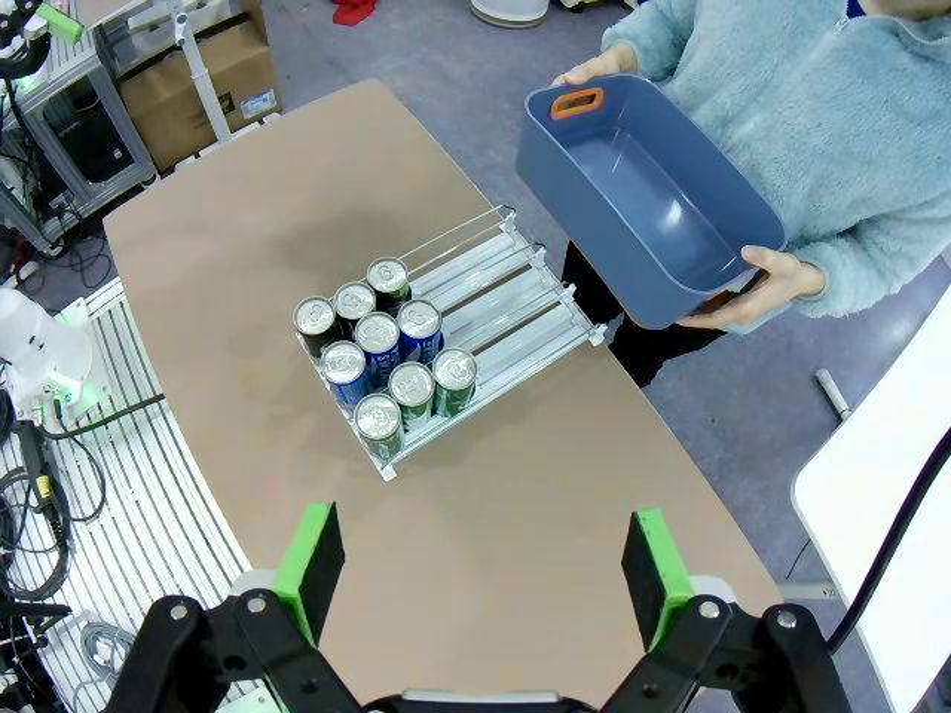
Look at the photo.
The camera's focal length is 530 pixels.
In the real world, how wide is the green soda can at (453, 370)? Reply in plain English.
To fit around the green soda can at (453, 370), the fingers should spread 43 millimeters.
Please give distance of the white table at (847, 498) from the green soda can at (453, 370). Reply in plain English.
From the white table at (847, 498) to the green soda can at (453, 370) it is 724 millimeters.
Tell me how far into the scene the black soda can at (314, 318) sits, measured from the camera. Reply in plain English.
From the viewpoint of this photo, the black soda can at (314, 318) is 624 millimeters away.
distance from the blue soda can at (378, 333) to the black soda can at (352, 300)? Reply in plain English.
The real-world distance between the blue soda can at (378, 333) and the black soda can at (352, 300) is approximately 64 millimeters.
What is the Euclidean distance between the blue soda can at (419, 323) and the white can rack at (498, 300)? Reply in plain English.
The direct distance between the blue soda can at (419, 323) and the white can rack at (498, 300) works out to 204 millimeters.
